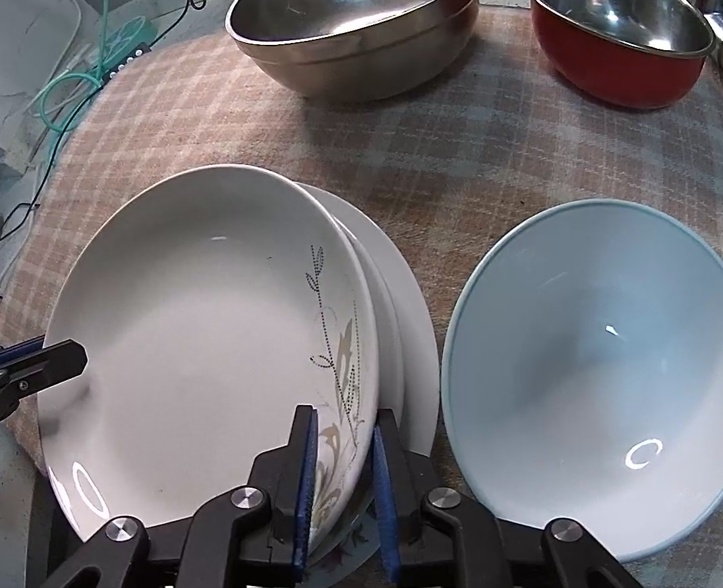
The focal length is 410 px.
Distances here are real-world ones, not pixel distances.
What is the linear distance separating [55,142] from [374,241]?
530 millimetres

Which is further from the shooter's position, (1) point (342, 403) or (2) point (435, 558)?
(1) point (342, 403)

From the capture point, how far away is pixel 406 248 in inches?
7.38

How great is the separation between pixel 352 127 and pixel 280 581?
21.6 centimetres

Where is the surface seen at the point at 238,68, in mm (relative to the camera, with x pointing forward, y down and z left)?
(276, -179, 94)

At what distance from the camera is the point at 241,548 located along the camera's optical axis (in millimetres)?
64

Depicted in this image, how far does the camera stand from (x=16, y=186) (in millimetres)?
436

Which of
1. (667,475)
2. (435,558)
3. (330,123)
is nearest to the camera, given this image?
(435,558)

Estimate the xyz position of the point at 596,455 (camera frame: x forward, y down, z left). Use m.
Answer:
(0.127, 0.059, -0.090)

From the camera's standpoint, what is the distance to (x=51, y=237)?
0.294 m

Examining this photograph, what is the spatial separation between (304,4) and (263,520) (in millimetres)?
275

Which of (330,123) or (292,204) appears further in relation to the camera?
(330,123)

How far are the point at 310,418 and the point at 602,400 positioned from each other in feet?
0.367

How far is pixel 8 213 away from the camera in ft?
1.366

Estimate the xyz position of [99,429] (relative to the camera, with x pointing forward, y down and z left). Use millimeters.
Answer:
(161, 65, 127)

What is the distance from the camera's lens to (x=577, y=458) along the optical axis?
0.130m

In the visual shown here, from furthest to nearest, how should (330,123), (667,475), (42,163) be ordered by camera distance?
(42,163)
(330,123)
(667,475)

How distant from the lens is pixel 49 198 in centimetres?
31.3

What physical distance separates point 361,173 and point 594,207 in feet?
0.407

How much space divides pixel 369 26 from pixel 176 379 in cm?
17.5

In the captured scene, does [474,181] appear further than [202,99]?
No

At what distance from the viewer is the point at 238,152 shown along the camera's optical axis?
23.7 cm

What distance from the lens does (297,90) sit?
200mm
